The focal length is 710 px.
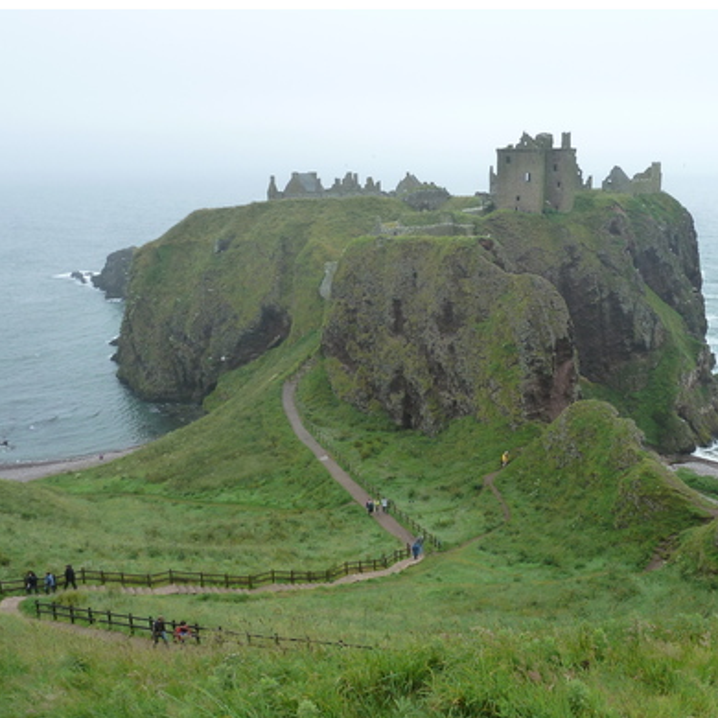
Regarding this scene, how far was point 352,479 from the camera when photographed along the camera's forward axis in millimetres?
47495

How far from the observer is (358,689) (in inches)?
338

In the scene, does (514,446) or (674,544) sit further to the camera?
(514,446)

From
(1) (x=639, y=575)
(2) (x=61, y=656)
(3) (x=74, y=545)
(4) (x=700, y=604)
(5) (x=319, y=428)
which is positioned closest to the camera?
(2) (x=61, y=656)

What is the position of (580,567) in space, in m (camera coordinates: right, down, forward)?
(9.68, 9.13, 29.97)

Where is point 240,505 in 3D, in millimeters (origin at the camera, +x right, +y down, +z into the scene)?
(-7738, 9654, 47615)

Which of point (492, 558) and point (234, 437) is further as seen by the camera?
point (234, 437)

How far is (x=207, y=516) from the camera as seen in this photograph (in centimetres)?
4556

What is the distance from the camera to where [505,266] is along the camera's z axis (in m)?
62.9

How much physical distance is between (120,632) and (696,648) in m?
15.9

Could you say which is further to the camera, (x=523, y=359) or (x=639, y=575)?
(x=523, y=359)

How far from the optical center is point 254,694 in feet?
27.4

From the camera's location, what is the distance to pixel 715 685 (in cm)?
899

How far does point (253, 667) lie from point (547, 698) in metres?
4.24

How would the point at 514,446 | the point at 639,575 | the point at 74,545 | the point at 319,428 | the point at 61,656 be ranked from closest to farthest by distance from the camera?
1. the point at 61,656
2. the point at 639,575
3. the point at 74,545
4. the point at 514,446
5. the point at 319,428

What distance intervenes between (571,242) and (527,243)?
5248 mm

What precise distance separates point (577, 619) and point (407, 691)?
16.0m

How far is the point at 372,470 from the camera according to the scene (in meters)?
48.7

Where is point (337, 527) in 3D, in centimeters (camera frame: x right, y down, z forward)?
(-115, 947, 4000)

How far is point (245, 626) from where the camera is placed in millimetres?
19885

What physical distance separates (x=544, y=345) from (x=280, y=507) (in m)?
21.4

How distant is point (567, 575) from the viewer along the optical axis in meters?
29.3

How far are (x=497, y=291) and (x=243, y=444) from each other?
2364 cm
